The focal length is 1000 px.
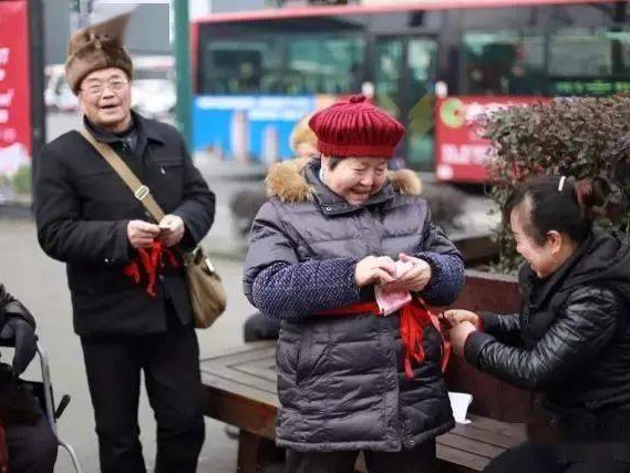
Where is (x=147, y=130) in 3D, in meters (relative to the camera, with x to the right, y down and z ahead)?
(-0.64, -0.41, 3.83)

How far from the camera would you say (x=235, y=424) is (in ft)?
13.4

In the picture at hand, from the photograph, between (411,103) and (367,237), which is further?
(411,103)

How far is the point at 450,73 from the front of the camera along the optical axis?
46.2ft

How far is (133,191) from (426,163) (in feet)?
36.6

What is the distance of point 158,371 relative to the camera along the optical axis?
12.4 feet

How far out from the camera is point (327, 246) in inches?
109

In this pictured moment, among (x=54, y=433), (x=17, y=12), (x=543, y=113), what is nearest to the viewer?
(x=54, y=433)

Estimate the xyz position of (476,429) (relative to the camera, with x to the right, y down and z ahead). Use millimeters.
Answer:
(599, 714, 3704)

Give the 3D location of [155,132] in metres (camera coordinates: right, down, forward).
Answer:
(-0.61, -0.40, 3.84)

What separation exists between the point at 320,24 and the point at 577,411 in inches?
507

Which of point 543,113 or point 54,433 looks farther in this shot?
point 543,113

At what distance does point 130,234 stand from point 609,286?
5.48ft

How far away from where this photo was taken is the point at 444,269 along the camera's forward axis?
2768 mm

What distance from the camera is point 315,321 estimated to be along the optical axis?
2754mm

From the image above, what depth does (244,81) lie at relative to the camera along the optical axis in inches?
632

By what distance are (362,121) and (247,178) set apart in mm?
13307

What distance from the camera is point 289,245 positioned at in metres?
2.78

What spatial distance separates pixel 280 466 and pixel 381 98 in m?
11.0

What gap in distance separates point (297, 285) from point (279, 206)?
272 millimetres

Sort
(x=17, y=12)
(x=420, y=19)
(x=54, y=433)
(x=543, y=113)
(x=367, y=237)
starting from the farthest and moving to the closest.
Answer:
1. (x=420, y=19)
2. (x=17, y=12)
3. (x=543, y=113)
4. (x=54, y=433)
5. (x=367, y=237)

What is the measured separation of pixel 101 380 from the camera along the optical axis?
3.72m
